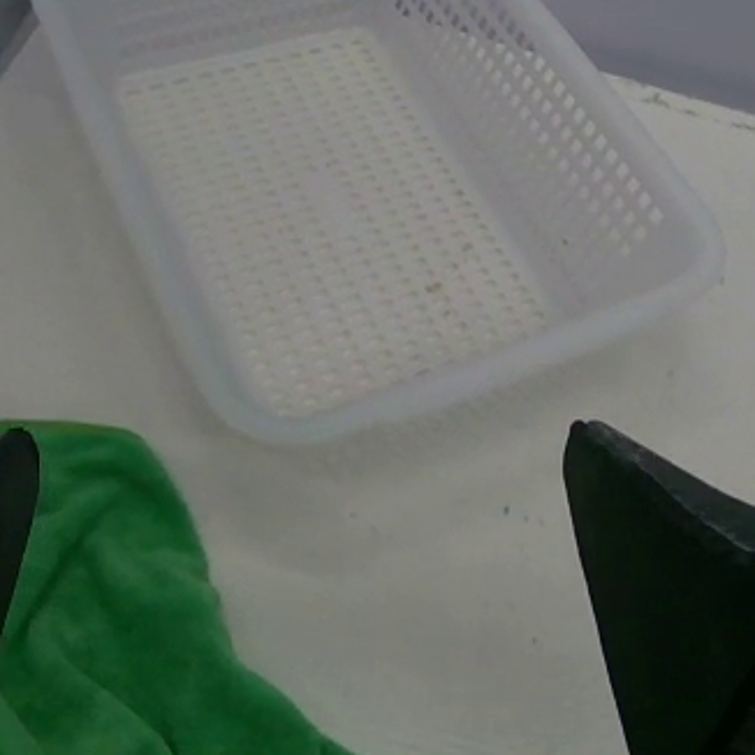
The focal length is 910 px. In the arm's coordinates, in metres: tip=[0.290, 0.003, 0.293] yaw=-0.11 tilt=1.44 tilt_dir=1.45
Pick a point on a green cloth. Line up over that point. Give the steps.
Green cloth: pixel (123, 723)
Spot straight below the gripper: (248, 712)
Gap right in the picture: about -0.049 m
Gap up in the picture: about -0.003 m
Picture right, in the arm's axes = (cos(yaw), sin(yaw)) = (cos(-0.11), sin(-0.11)) = (0.994, -0.110)
Picture up, in the arm's axes = (-sin(yaw), cos(yaw)) = (0.110, 0.994)
Move = gap right * picture right + gap up * picture up = -0.049 * (0.994, -0.110) + (-0.003) * (0.110, 0.994) = (-0.049, 0.002) m
Target = tip + move = (0.290, 0.003) + (-0.049, 0.002) = (0.241, 0.005) m
Length of the move = sqrt((-0.049)^2 + 0.002^2) = 0.049 m
Already lined up (within 0.02 m)? 0.049 >= 0.02, so no
